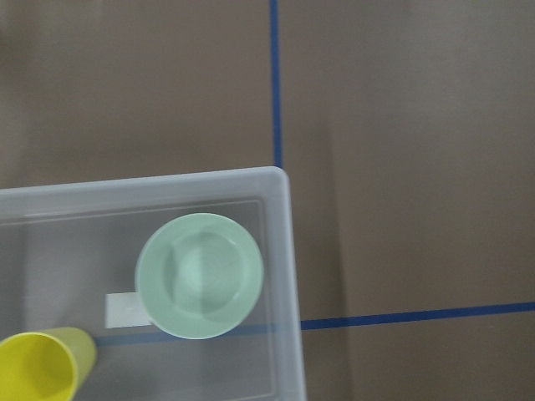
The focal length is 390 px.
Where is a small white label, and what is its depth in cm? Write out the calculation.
Pixel: (125, 311)
Edge pixels: (126, 292), (128, 326)
Apparent size = sqrt((128 - 126)**2 + (326 - 292)**2) = 34 px
Actual size ~ 3.4 cm
Distance = focal length * actual size / apparent size = 390 * 3.4 / 34 = 39.0 cm
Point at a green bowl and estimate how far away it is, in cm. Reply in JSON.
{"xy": [199, 271], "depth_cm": 41.7}
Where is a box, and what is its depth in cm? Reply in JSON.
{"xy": [73, 238], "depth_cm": 40.8}
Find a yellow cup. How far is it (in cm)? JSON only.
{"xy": [45, 365], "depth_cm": 38.4}
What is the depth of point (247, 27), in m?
0.456
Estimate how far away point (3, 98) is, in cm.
41.9
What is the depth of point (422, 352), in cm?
42.9
